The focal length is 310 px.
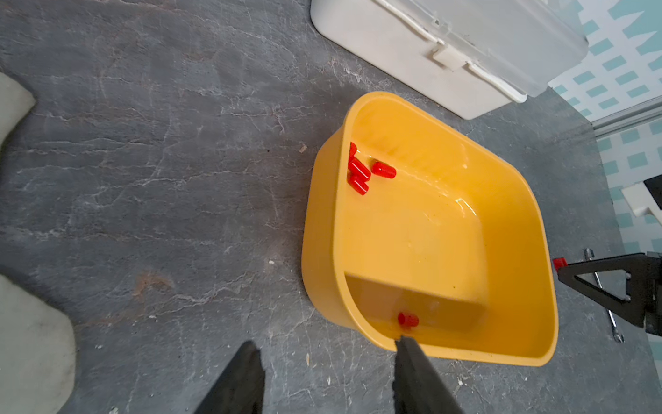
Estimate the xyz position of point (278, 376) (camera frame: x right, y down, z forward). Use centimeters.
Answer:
(-3.4, 10.0, 20.6)

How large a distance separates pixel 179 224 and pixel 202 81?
98 mm

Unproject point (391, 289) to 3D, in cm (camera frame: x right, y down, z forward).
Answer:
(5.0, 6.3, 27.0)

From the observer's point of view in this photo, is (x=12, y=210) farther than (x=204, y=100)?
No

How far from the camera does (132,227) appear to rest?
0.581ft

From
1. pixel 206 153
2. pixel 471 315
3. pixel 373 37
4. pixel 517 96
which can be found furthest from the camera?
pixel 517 96

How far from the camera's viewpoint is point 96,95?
179 mm

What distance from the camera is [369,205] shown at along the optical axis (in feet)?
0.906

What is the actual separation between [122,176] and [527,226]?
35.2 centimetres

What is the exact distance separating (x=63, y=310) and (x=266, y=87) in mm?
185

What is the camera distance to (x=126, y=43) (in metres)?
0.194

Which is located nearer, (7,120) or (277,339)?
(7,120)

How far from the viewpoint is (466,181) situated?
33.0 centimetres

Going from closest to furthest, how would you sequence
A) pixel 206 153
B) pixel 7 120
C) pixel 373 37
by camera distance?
1. pixel 7 120
2. pixel 206 153
3. pixel 373 37

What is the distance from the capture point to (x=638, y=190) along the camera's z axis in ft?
1.128

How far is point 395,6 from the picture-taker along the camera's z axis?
251mm

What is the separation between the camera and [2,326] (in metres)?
0.135

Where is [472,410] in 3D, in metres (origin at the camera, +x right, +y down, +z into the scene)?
(0.126, 0.169, 0.297)

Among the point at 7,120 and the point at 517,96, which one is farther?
the point at 517,96

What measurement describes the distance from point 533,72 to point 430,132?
0.485 feet

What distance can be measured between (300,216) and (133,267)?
11.2cm

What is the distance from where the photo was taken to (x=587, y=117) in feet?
2.482

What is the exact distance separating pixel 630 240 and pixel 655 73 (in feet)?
1.048
